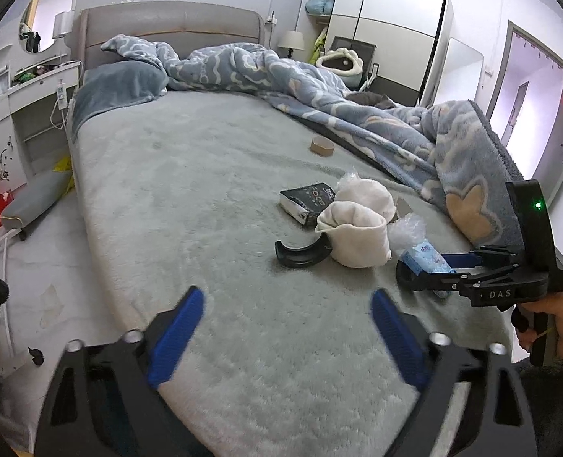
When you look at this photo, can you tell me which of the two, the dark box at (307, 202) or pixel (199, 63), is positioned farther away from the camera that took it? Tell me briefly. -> It's pixel (199, 63).
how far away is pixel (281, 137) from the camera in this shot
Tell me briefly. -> Maybe 48.1 centimeters.
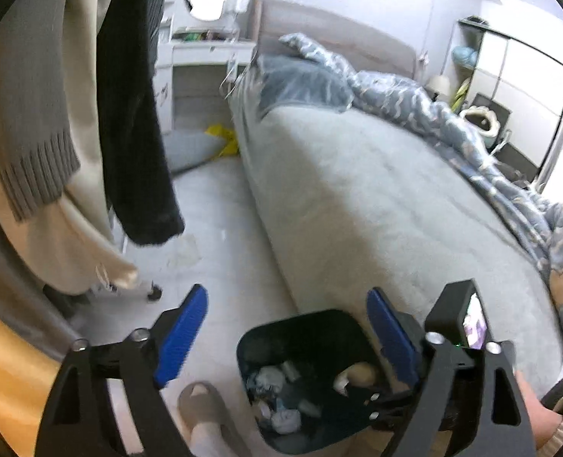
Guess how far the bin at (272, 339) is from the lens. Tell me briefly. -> 41.4 centimeters, roughly.
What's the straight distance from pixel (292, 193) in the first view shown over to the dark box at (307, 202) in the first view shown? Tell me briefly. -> Around 2.2 centimeters.
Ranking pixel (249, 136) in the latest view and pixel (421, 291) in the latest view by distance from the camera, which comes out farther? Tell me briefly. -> Pixel (249, 136) in the latest view, I'd say.
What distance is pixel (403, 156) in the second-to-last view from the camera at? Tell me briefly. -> Close to 40.4 centimeters.
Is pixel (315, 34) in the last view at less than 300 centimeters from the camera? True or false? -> True
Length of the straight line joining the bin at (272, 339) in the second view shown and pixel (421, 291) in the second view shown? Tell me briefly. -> Somewhere around 28.2 centimeters.
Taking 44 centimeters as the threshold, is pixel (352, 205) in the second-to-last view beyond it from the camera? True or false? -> False
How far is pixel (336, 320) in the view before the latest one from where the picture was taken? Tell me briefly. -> 18.2 centimeters.
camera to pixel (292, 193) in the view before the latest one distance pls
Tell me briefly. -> The camera is 27.8 centimeters from pixel (292, 193) in the view before the latest one.
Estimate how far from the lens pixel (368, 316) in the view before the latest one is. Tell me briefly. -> 18.6 centimeters, roughly.
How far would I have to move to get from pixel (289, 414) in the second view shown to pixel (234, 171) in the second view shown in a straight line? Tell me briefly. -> 109.0 centimeters
